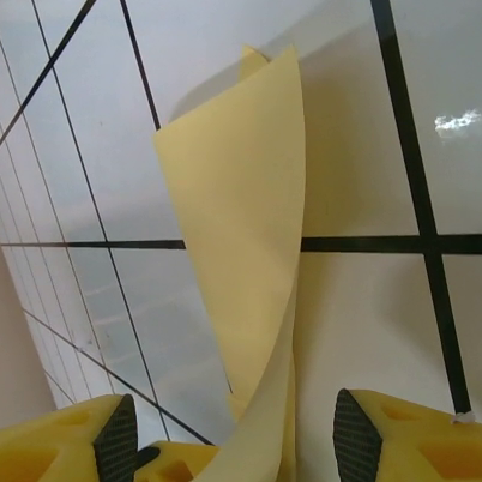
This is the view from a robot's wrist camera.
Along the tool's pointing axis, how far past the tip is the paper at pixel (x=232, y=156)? Around 6.4 centimetres forward.
